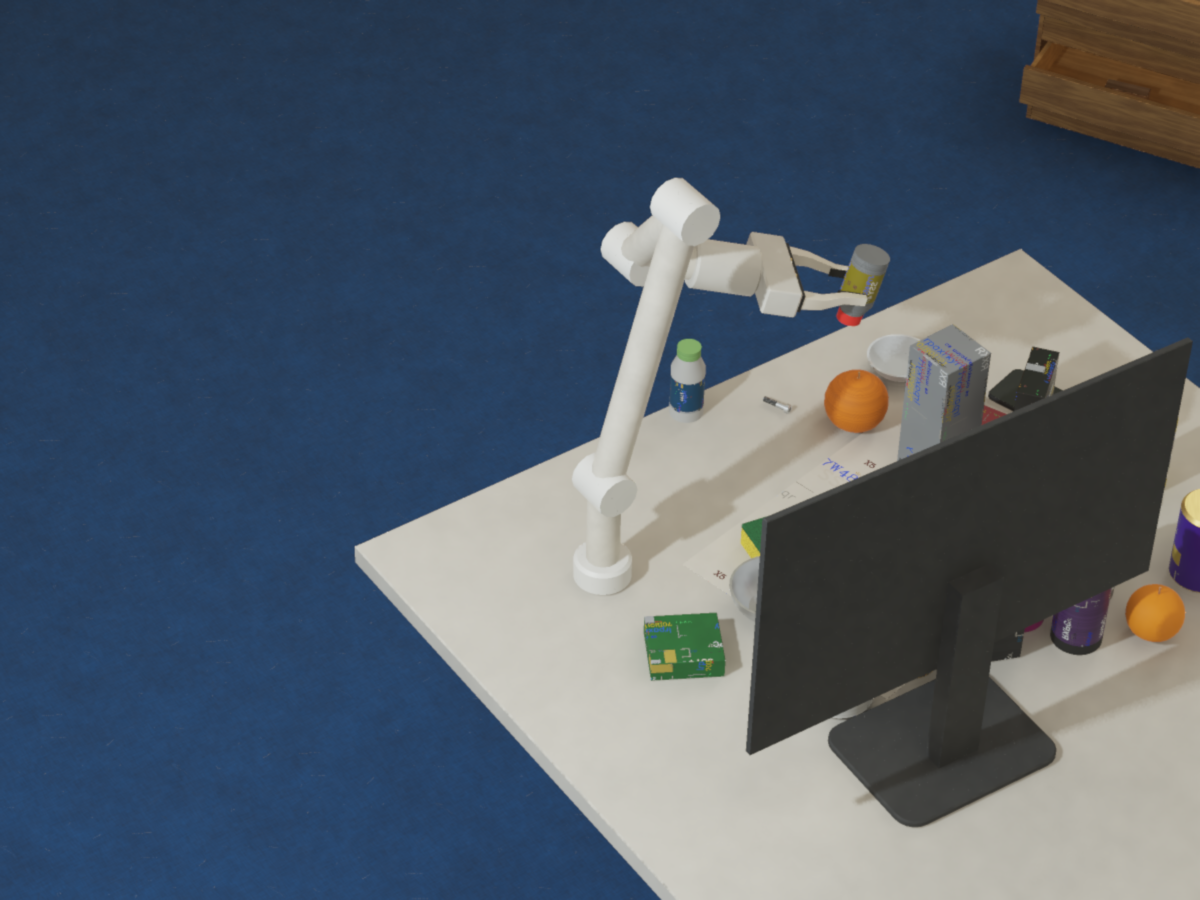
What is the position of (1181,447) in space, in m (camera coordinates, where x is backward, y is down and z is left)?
(-3.765, -0.003, -0.734)

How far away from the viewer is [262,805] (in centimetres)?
408.5

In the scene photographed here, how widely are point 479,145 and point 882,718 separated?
2102 millimetres

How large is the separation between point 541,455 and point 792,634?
1.597 m

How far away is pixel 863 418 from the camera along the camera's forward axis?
3729 millimetres

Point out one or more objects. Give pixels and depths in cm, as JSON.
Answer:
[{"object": "bowl", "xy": [891, 356], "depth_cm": 388.1}]

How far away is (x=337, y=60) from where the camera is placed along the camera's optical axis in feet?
17.823

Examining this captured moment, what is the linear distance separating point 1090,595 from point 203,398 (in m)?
1.827

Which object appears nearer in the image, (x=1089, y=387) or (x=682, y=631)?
(x=1089, y=387)

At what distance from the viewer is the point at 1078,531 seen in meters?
3.256

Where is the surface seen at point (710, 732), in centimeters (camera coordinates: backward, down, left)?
(-338.4, 32.1, -12.5)

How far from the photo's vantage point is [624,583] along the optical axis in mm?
3546

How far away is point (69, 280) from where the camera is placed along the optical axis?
4939mm

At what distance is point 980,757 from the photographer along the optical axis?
3349 mm

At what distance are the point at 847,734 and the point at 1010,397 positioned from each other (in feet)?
2.105

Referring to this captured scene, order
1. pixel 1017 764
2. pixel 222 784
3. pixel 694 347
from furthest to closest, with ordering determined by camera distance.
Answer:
pixel 222 784 > pixel 694 347 > pixel 1017 764

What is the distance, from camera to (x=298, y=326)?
4.860m

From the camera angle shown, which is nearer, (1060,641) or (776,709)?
(776,709)
